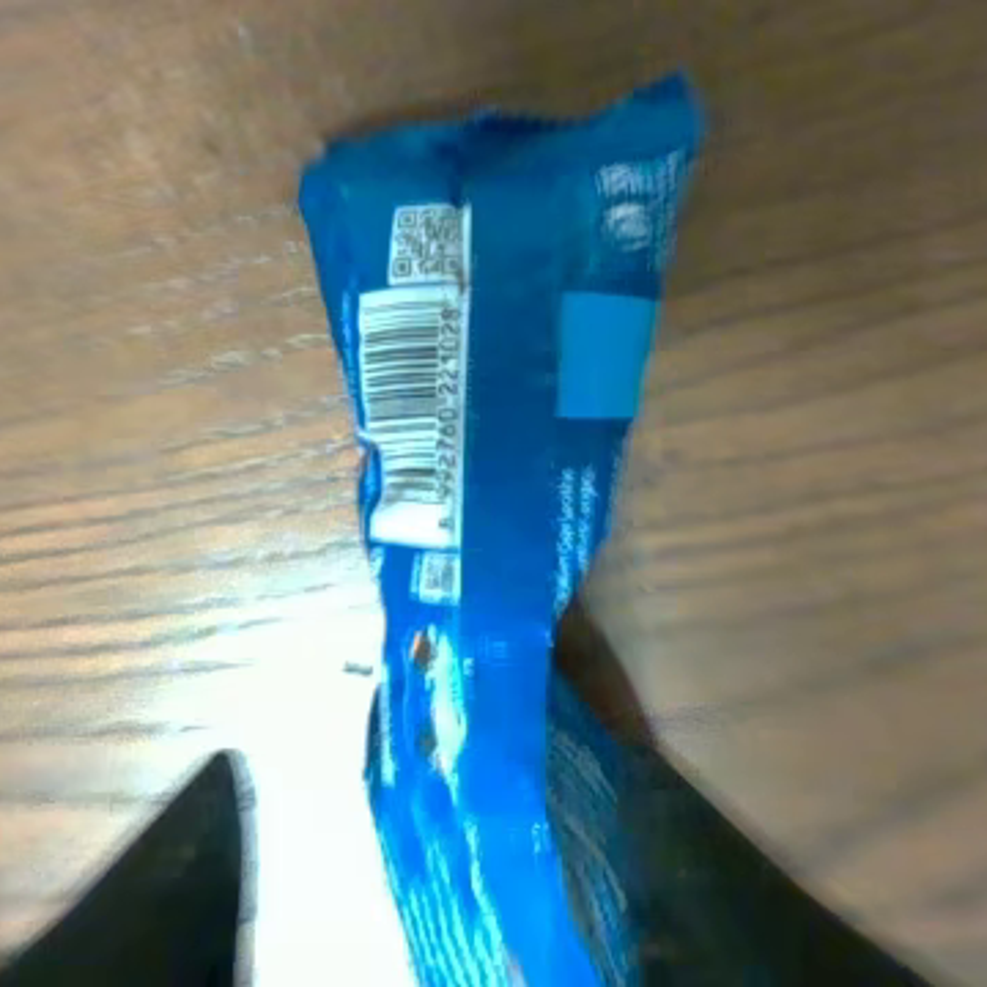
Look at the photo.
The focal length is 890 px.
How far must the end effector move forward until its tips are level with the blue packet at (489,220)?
3.8cm
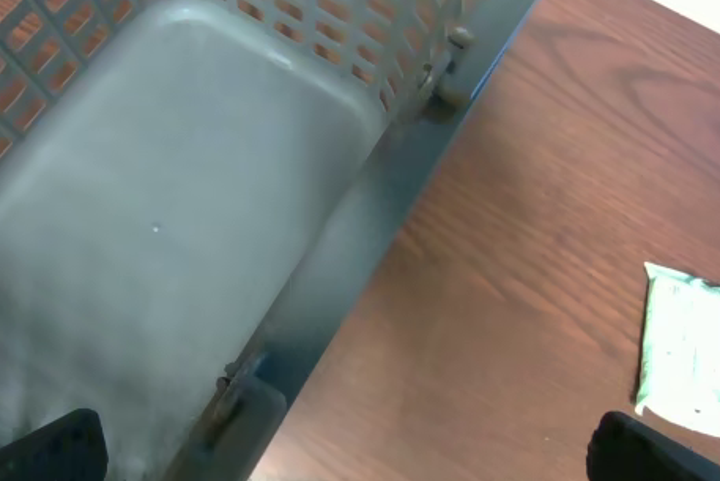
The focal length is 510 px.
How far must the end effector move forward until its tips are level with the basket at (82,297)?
26.3cm
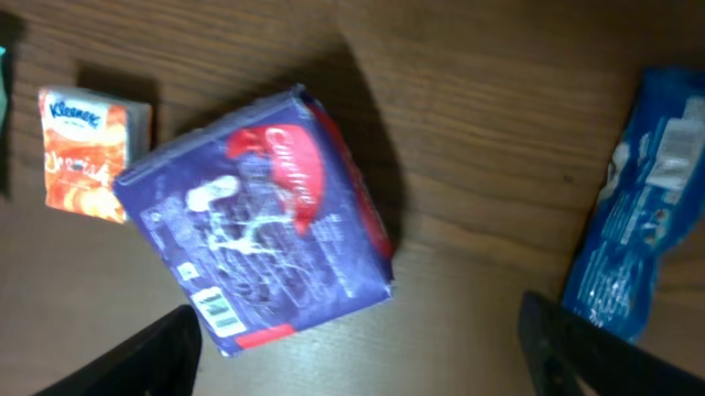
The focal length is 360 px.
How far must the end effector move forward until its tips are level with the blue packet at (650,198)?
10.9cm
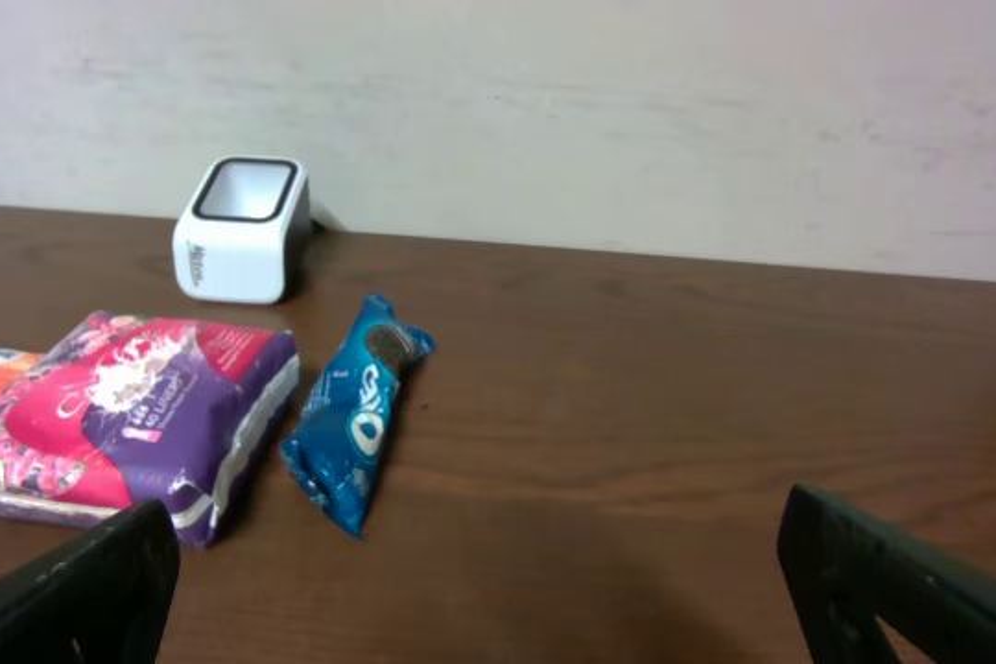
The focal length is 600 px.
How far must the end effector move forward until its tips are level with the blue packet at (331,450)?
17.3cm
